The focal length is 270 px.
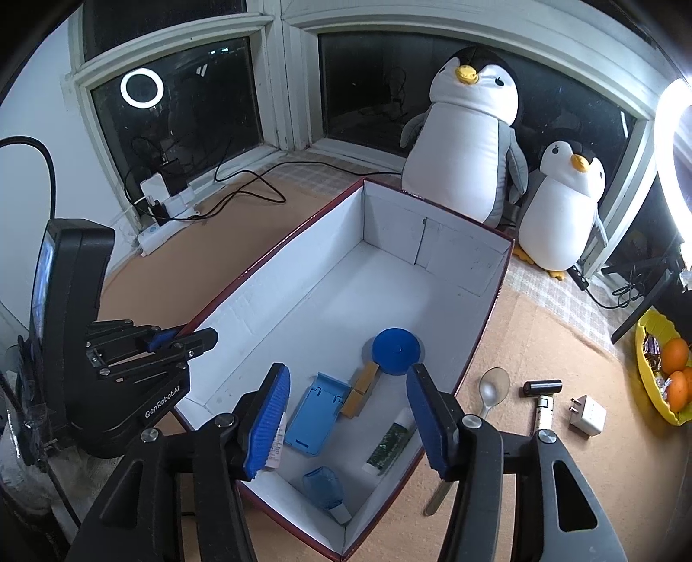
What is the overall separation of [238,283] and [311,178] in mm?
377

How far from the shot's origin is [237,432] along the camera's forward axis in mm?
72

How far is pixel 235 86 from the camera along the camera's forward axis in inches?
16.47

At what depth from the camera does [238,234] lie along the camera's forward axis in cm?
40.0

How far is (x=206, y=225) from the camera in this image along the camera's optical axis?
0.42 m

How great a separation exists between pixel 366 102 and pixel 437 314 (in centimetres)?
48.1

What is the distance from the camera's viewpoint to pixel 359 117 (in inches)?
19.92

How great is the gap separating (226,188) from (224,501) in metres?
0.58

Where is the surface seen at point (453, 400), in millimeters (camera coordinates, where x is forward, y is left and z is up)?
(87, -39, -37)

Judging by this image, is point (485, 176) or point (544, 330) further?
point (485, 176)

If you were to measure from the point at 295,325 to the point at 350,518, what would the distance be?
21.1 cm

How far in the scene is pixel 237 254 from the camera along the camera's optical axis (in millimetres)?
373

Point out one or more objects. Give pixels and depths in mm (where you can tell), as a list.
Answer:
- spoon [491,391]: 240 mm
- round blue lid [396,350]: 265 mm
- blue phone stand [314,415]: 234 mm
- black-capped tube [544,415]: 213 mm
- white plug adapter [586,415]
- wooden clothespin [359,391]: 242 mm

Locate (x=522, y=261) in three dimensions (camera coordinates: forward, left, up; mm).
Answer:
(364, -285, 63)

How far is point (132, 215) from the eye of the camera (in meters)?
0.36

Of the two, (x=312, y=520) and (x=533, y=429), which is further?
(x=533, y=429)

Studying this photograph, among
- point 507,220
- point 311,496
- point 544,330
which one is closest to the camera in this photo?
point 311,496

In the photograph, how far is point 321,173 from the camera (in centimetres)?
51.6
